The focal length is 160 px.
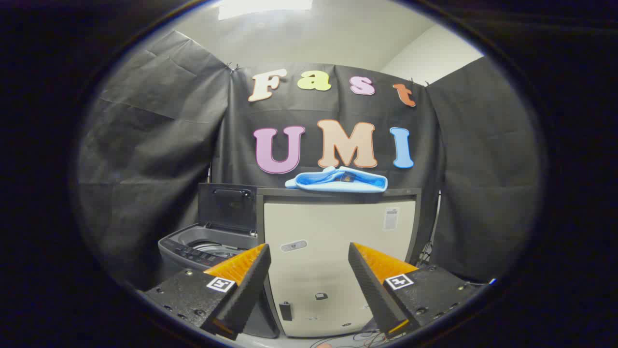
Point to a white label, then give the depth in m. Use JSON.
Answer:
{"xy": [391, 218], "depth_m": 0.332}

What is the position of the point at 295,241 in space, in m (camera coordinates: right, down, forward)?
(-0.037, 0.149, 0.314)

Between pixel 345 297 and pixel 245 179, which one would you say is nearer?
pixel 345 297

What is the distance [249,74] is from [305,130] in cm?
71.2

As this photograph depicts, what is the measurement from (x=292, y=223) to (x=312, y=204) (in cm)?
6.2

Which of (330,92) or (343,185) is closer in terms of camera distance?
(343,185)

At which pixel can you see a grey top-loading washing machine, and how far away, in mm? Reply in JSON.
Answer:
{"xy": [203, 249], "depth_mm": 509}

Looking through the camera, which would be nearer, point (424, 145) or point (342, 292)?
point (342, 292)

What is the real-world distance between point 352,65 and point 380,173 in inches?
44.83

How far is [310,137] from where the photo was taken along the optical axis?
864 mm

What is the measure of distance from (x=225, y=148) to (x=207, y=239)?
60.4 centimetres

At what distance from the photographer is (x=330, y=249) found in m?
0.319

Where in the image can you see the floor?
(357, 340)

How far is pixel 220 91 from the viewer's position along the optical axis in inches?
29.83

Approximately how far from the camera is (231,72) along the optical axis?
2.624 ft

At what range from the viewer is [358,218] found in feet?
1.064

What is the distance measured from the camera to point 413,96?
92.1 cm

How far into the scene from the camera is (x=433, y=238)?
976mm

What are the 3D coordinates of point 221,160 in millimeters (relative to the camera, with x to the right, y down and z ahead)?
(-533, -136, 811)

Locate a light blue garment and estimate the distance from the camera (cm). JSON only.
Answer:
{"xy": [338, 180], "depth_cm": 32.7}

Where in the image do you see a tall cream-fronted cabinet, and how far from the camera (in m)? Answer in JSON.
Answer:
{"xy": [338, 251], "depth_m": 0.320}

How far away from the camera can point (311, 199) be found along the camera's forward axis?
1.045ft
